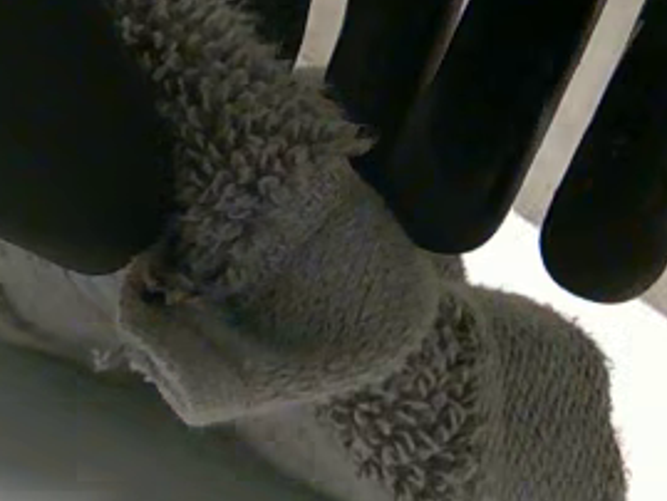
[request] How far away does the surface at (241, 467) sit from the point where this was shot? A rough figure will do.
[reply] 22 cm
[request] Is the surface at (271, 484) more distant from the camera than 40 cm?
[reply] no
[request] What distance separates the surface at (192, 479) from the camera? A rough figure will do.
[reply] 21 cm
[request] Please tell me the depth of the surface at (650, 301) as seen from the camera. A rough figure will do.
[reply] 54 cm
